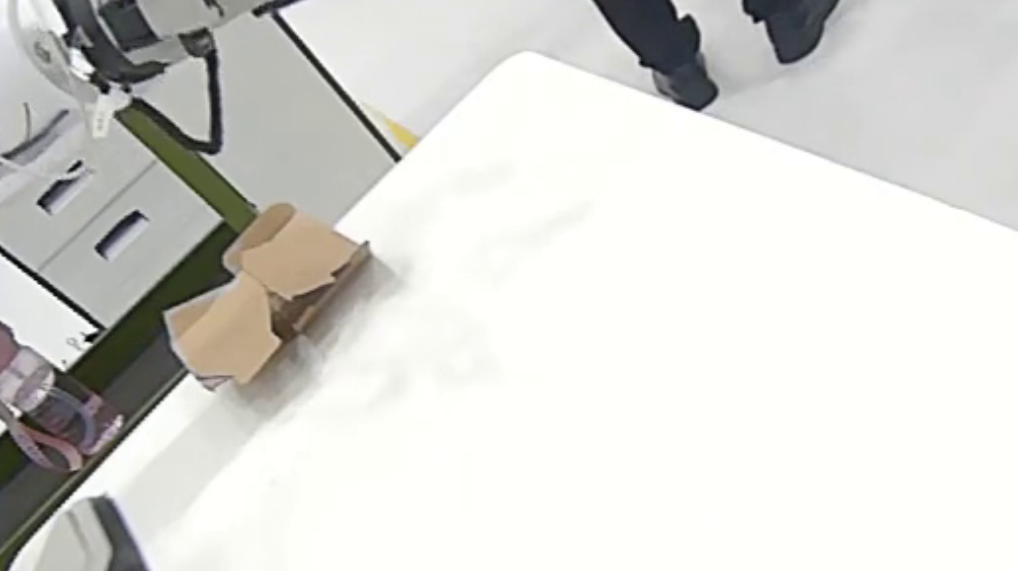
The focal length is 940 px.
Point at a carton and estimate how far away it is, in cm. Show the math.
Pixel: (287, 261)
Opposite edges: (188, 370), (323, 226)
Span in pixels = sqrt((323 - 188)^2 + (370 - 226)^2) = 197 px
True span ≈ 13.6 cm
Distance from the camera = focal length * true span / span in pixels = 940 * 13.6 / 197 = 64.9 cm
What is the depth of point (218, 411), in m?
0.687
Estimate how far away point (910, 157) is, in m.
1.422
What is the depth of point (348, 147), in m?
1.741
